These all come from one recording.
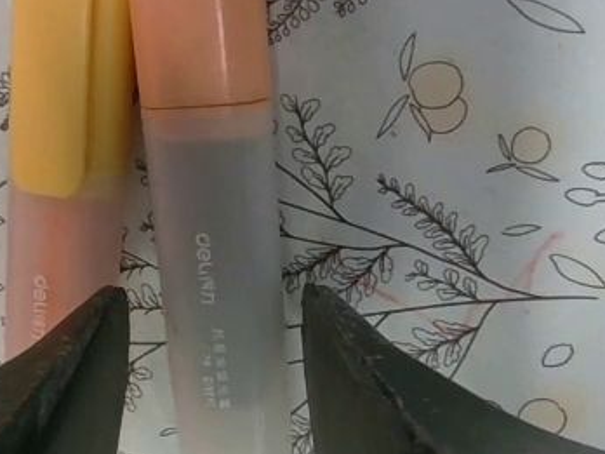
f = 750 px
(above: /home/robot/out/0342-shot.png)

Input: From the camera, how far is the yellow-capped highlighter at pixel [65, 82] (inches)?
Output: ~5.1 inches
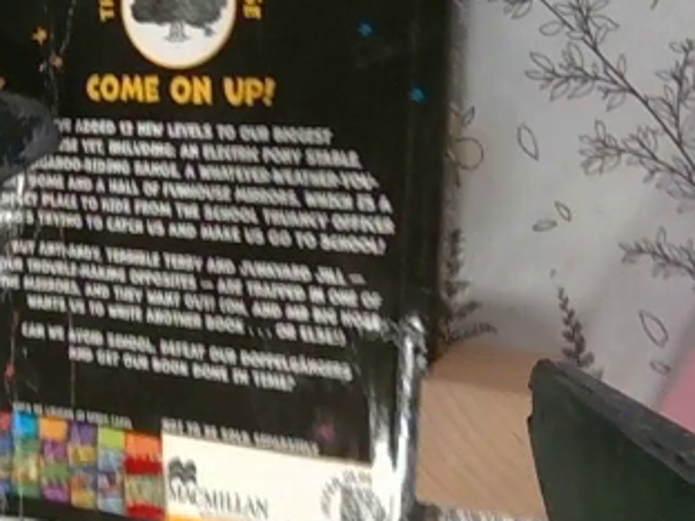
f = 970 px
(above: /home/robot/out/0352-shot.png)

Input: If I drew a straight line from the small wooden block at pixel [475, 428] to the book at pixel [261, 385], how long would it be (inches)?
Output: ~2.2 inches
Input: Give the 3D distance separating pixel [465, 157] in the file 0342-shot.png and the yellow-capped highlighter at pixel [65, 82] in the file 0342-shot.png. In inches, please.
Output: ~2.9 inches
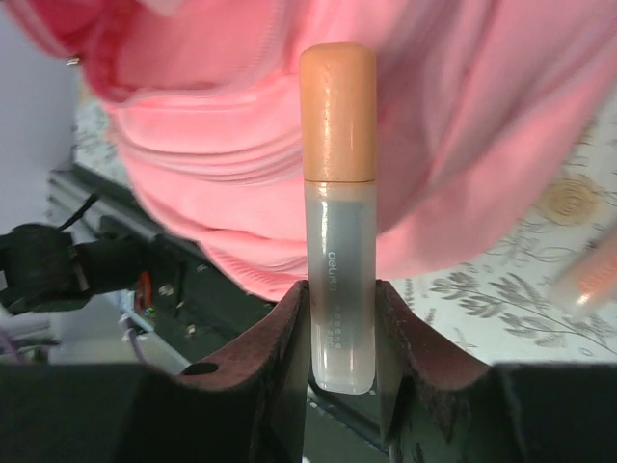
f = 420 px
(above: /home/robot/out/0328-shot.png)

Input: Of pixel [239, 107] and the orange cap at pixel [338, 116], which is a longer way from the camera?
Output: pixel [239, 107]
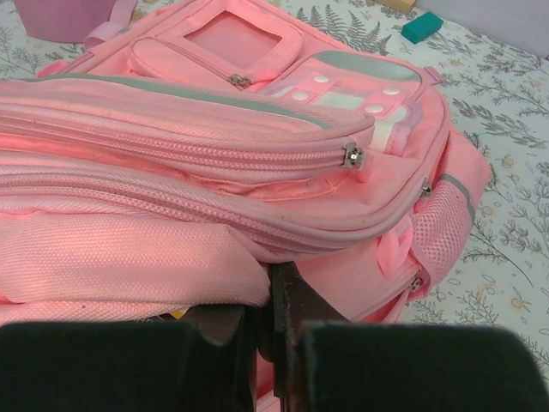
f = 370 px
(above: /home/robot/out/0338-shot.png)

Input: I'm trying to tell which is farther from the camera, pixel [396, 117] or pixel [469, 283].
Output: pixel [469, 283]
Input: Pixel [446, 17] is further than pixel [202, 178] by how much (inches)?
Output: ~14.7 inches
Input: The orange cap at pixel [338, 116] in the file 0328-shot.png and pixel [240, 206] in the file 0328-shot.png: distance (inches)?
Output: ~4.0 inches
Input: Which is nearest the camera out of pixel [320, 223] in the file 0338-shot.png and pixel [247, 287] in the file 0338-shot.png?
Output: pixel [247, 287] in the file 0338-shot.png
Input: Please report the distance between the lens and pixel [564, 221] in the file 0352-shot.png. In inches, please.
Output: ~9.0 inches
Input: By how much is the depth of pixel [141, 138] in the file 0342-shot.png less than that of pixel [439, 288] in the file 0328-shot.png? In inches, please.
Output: 5.1 inches
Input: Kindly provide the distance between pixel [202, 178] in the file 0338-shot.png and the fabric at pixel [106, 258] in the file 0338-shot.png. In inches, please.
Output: ~1.6 inches
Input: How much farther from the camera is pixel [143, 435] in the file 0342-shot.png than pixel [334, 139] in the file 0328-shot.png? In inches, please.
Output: 1.6 inches
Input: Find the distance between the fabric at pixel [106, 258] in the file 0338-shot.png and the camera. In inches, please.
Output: ~3.9 inches
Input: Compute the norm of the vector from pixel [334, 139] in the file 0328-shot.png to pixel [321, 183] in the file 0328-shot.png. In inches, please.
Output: ~0.6 inches
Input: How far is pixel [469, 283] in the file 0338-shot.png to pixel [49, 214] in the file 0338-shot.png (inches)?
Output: ~12.9 inches
